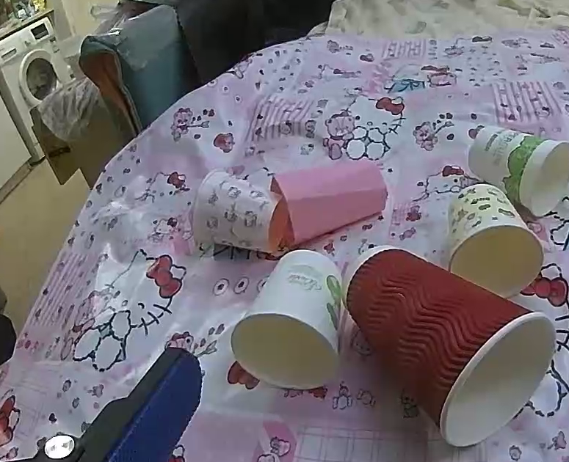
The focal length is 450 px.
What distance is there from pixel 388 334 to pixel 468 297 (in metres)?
0.051

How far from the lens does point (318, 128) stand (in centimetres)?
56.3

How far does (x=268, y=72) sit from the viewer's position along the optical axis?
0.677 metres

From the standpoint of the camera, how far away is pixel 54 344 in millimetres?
390

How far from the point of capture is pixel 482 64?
631 millimetres

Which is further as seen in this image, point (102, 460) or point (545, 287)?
point (545, 287)

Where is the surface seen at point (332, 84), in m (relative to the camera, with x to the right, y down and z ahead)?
(0.070, -0.229, 0.680)

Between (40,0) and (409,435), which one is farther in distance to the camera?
(40,0)

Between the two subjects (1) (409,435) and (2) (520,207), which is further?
(2) (520,207)

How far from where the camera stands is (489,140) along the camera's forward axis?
0.374m

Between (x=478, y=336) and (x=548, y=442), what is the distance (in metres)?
0.098

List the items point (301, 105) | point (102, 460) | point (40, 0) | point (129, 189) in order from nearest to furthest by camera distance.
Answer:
point (102, 460) < point (129, 189) < point (301, 105) < point (40, 0)

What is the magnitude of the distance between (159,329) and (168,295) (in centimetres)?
3.9

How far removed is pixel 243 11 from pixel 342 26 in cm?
22.6

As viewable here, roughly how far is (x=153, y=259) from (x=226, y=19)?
1.962 feet

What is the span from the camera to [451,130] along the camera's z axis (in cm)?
49.7

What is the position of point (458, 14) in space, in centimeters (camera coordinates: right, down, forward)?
(38.7, -51.4, 91.6)

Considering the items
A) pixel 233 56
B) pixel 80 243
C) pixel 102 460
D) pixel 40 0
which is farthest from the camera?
pixel 40 0

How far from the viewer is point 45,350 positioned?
0.391m

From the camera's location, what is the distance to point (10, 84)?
228.0cm

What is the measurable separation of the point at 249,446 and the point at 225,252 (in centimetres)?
20.2

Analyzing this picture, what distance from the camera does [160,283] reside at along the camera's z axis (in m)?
0.412

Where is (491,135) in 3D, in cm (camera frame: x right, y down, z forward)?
(18.7, -8.9, 37.6)
